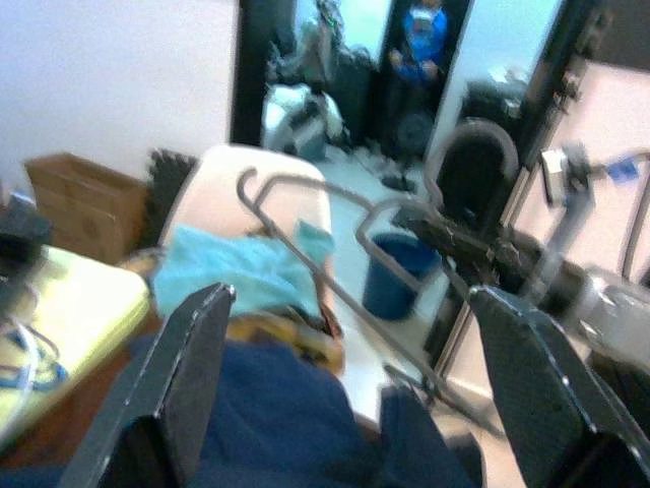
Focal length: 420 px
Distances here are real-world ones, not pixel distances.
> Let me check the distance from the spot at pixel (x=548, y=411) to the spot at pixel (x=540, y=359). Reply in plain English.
The spot at pixel (x=540, y=359) lies at a distance from the spot at pixel (x=548, y=411) of about 9 millimetres.
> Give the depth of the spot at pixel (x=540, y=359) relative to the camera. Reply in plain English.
The distance between the lens and the spot at pixel (x=540, y=359) is 79 millimetres.
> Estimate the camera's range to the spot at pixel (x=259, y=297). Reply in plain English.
From where the picture was taken, the spot at pixel (x=259, y=297) is about 653 millimetres away.
